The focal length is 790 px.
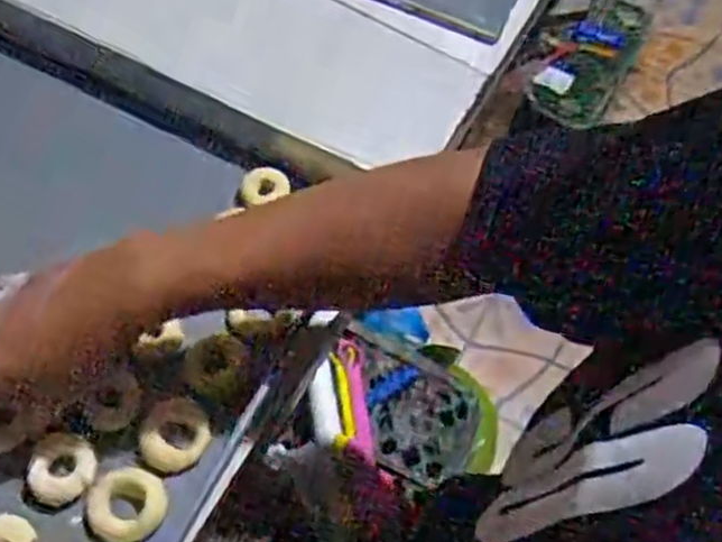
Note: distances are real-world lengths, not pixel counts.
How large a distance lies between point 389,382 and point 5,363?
0.372 meters

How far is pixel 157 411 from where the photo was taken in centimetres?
53.3

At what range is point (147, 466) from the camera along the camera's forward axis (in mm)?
510

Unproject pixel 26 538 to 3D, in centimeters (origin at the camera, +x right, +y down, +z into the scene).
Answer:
(-21.0, 16.8, 47.8)

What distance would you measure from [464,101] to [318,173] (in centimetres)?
22.4

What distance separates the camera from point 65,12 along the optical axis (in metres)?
0.821

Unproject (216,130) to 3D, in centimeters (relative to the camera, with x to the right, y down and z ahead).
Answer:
(-11.5, -11.2, 62.6)

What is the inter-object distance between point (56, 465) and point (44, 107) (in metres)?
0.311

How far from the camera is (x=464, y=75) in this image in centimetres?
76.2

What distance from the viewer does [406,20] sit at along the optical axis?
2.435 ft

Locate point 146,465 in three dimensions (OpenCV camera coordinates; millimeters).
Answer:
(-141, 128, 510)

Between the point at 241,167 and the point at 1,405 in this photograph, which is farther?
the point at 241,167

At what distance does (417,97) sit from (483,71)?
0.082 meters

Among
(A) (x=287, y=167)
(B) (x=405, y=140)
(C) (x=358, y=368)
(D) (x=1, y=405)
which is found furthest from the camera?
(B) (x=405, y=140)

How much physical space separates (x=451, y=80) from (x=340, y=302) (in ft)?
1.078

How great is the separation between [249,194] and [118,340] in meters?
0.165

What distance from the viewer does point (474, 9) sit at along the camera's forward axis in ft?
2.516

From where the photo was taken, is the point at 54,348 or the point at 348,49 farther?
the point at 348,49

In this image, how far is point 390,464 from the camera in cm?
72.4

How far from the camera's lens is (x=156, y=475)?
50.7 cm

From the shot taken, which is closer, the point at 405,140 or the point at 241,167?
the point at 241,167

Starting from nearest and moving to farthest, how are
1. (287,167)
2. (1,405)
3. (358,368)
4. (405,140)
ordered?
(1,405) < (287,167) < (358,368) < (405,140)

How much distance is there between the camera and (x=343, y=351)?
75.6 centimetres
